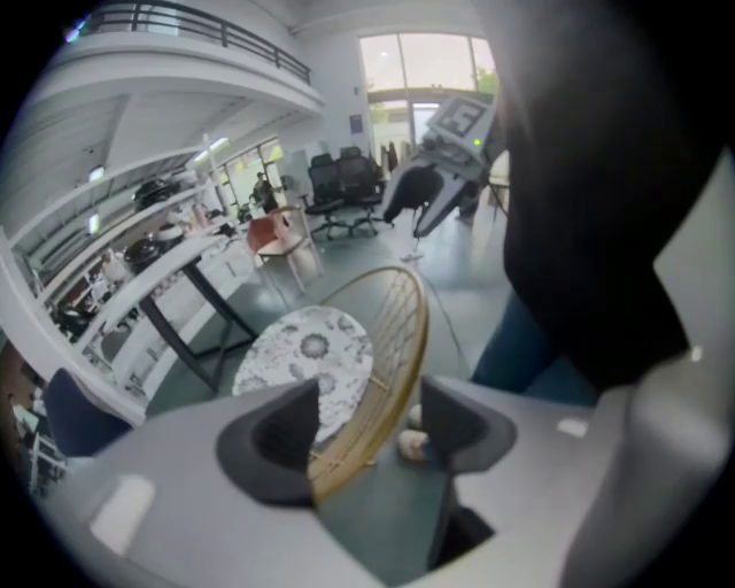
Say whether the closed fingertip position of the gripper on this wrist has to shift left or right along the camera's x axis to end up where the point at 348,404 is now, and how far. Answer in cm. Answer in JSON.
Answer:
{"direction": "left", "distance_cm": 5.2}

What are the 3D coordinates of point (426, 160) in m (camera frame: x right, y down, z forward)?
(0.079, -0.183, 0.194)

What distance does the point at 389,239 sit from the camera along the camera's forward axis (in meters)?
2.051

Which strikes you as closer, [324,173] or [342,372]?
[342,372]

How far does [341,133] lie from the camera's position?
2817 mm

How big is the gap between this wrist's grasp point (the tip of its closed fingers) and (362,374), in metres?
0.312

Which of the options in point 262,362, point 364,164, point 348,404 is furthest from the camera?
point 364,164

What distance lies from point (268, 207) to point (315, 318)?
3.688 m

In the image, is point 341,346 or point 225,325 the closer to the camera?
point 341,346

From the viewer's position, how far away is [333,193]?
2162 millimetres

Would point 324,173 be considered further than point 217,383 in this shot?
Yes

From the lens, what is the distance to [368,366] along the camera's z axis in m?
0.397

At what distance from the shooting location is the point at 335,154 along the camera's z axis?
310.8 cm

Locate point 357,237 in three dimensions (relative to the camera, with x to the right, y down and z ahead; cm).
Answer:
(-14.4, -74.9, 219.8)

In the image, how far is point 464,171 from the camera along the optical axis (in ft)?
0.555

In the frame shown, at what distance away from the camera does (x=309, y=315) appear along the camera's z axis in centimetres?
55.6

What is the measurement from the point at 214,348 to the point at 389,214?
1516mm

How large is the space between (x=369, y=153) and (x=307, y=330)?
400.3cm

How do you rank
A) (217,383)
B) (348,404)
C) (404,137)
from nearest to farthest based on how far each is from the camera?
(348,404)
(217,383)
(404,137)

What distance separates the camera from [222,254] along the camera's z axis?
1.620m

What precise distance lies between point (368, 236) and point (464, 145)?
210.3cm

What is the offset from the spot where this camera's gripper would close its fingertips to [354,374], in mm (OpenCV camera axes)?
(-43, 144, 288)

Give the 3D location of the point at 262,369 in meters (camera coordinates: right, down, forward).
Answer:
(-0.313, 0.222, 0.440)

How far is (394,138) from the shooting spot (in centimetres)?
283.9

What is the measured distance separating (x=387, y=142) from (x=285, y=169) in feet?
7.729

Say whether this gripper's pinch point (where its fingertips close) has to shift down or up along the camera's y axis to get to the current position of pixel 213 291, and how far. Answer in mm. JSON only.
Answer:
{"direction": "up", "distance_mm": 71}

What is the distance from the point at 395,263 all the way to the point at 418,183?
4.819 feet
